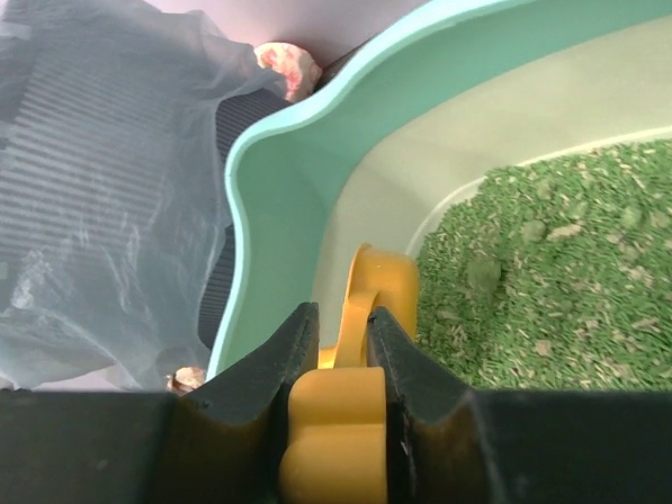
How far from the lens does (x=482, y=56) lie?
0.197 meters

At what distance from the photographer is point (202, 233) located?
0.299 metres

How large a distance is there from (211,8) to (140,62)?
1.032 ft

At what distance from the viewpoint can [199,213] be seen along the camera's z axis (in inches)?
11.71

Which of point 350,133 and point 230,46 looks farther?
point 230,46

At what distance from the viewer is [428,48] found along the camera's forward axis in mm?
183

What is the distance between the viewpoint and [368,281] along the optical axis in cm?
20.4

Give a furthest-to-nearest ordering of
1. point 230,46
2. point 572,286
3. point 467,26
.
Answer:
point 230,46 > point 572,286 > point 467,26

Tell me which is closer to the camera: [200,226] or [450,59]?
[450,59]

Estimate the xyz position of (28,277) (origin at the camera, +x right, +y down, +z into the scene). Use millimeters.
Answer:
(-167, 14, 268)

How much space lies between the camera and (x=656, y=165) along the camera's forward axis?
23.0 cm

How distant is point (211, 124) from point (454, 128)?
0.520 ft

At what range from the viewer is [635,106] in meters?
0.221

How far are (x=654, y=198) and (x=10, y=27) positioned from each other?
1.144 ft

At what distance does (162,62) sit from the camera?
0.327 meters

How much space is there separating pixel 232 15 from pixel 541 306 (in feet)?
1.659

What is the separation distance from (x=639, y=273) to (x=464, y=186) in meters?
0.126

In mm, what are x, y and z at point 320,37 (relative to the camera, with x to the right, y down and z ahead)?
(-19, -260, 592)

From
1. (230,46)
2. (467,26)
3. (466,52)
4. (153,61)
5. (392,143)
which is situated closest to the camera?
(467,26)

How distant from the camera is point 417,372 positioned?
9.0 centimetres

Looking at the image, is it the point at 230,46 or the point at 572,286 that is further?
the point at 230,46

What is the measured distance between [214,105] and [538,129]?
0.691 feet

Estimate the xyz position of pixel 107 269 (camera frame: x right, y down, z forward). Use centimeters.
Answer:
(-13.1, 1.0, 28.2)
